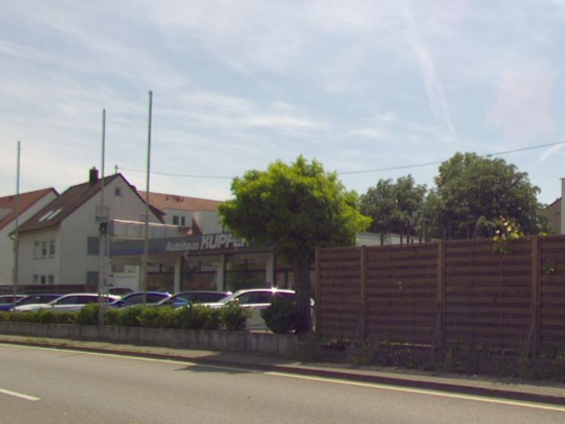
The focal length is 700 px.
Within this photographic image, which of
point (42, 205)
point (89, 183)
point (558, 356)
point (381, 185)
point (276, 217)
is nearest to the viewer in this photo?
point (558, 356)

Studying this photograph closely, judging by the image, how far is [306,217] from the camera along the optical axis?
15362mm

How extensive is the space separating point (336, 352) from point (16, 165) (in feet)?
67.6

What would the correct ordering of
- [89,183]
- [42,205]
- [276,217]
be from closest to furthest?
[276,217] < [89,183] < [42,205]

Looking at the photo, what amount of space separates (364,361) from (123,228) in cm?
5427

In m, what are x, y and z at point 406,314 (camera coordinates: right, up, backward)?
(2.19, -1.75, -12.28)

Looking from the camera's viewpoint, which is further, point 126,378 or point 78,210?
point 78,210

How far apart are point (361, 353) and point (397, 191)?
48.8 meters

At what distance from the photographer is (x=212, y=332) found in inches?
696

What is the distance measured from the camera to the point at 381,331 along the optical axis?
1266 cm

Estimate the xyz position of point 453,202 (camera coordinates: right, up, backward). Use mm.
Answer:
(13129, 822, -53287)

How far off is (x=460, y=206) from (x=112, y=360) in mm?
39062

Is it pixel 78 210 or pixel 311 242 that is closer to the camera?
pixel 311 242

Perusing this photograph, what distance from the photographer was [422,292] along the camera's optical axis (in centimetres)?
1193

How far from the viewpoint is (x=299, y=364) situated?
44.5 ft

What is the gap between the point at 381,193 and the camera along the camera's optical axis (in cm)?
6119

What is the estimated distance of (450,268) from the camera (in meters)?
11.5

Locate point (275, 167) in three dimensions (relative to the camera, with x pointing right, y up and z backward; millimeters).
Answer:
(-79, 912, -15362)

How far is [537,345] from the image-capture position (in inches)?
397

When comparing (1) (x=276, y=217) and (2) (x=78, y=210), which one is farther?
(2) (x=78, y=210)

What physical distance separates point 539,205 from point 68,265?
38.4 m

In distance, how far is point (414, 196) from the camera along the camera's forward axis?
6036 cm

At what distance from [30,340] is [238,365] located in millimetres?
13415
